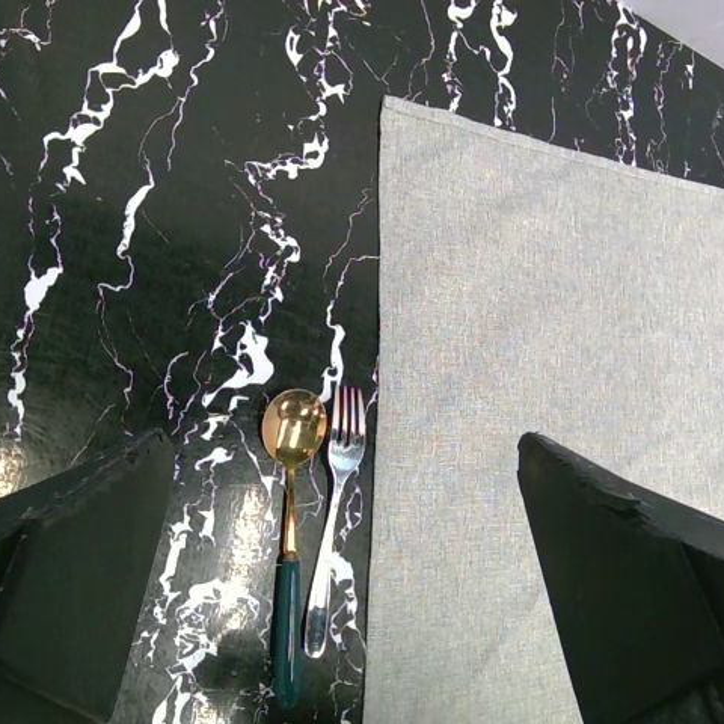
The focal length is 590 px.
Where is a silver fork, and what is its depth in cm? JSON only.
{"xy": [349, 429], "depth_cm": 37.5}
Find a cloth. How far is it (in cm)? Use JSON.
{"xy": [617, 309], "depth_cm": 48.9}
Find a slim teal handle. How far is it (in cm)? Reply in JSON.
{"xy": [288, 566], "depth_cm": 35.1}
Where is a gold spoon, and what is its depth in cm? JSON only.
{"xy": [296, 418], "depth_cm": 34.9}
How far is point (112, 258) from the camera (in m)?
0.339
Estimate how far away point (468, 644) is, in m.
0.400
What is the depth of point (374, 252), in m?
0.407
